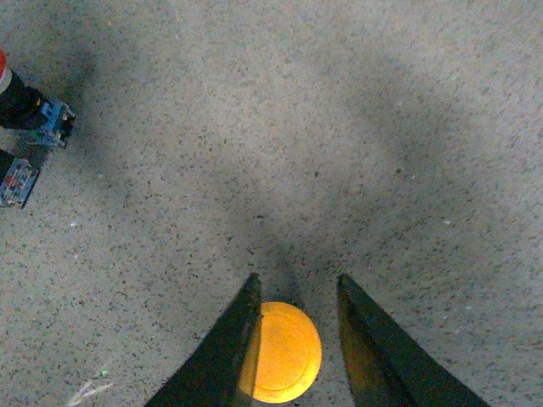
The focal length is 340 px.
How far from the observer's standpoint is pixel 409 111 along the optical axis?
0.240 m

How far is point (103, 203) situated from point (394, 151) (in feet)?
0.684

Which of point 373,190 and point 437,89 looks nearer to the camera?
point 373,190

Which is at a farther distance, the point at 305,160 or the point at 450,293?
the point at 305,160

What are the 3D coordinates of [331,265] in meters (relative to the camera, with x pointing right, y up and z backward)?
(0.037, -0.036, -0.209)

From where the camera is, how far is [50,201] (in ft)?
0.812

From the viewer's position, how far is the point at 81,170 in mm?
255

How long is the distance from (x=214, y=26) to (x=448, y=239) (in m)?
0.249

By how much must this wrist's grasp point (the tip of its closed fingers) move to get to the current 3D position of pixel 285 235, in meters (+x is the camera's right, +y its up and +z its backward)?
(0.001, 0.004, -0.122)

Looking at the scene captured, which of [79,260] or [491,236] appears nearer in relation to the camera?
[491,236]

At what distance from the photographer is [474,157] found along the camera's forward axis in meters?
0.225

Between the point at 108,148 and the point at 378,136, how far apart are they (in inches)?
7.97

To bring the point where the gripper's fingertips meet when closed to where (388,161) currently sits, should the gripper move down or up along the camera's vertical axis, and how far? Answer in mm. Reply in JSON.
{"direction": "up", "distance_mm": 54}

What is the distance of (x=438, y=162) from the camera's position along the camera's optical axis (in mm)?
226

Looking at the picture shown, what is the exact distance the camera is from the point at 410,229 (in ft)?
0.695

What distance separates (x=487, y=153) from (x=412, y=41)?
10.4cm

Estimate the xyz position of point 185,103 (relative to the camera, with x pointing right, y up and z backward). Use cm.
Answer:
(-6.8, 8.2, -26.6)

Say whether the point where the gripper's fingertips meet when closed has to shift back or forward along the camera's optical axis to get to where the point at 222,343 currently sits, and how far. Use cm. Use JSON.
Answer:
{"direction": "back", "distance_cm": 3.1}

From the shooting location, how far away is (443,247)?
0.679 feet

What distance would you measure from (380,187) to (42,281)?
9.31 inches

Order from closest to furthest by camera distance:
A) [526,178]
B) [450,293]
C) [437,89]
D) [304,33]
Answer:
[450,293]
[526,178]
[437,89]
[304,33]

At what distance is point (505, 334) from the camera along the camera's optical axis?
0.188 m

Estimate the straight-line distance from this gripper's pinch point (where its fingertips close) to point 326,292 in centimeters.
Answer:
11.0

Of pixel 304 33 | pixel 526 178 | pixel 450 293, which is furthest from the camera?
pixel 304 33

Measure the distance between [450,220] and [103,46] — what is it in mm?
314

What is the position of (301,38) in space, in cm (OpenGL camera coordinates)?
(2.4, 13.6, -27.0)

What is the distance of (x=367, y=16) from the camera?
272 millimetres
